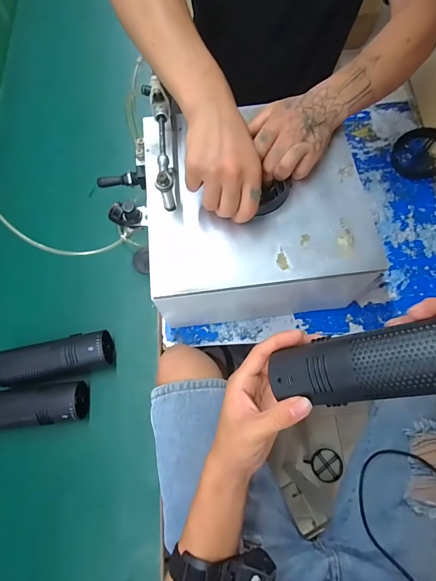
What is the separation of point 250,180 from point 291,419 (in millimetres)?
267

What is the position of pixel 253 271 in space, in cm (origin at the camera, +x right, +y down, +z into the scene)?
(4.5, -2.4, 44.0)

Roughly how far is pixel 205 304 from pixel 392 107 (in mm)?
593

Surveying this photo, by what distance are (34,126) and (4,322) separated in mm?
452

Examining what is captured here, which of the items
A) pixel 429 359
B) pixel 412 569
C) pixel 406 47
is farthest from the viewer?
pixel 406 47

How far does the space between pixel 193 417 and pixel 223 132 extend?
1.137ft

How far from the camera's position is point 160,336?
56.3 centimetres

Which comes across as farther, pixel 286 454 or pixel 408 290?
pixel 286 454

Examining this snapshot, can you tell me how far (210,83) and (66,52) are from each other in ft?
2.289

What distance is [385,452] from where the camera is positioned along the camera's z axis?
0.456 meters

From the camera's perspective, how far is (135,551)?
0.470 metres

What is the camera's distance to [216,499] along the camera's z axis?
323 millimetres

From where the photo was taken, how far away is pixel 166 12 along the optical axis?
38.8 cm

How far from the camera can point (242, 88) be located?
75.7 centimetres

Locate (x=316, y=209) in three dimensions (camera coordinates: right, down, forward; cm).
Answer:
(13.4, -11.0, 46.3)

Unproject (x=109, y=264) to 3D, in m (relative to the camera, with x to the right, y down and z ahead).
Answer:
(-0.195, -0.048, 0.614)

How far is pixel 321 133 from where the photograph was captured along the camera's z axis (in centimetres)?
45.9

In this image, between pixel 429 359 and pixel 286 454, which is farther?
pixel 286 454

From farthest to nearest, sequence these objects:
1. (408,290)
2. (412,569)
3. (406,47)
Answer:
(408,290)
(406,47)
(412,569)

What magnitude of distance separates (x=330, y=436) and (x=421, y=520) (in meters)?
0.833

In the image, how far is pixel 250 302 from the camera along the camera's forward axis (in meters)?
0.577

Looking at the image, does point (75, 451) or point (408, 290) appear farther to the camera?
point (408, 290)

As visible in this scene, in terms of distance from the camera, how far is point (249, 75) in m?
0.726
